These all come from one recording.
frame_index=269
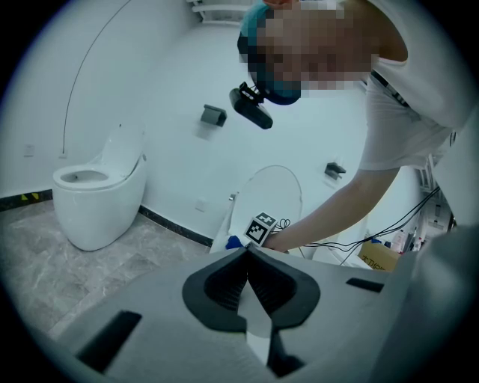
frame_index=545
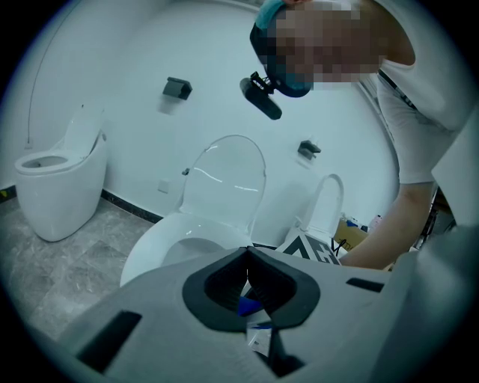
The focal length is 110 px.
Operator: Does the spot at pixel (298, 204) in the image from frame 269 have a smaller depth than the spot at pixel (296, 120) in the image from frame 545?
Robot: yes
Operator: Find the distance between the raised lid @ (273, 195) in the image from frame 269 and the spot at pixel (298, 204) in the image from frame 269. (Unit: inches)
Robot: 6.0 inches
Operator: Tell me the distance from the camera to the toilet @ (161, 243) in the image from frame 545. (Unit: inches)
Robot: 10.1 inches
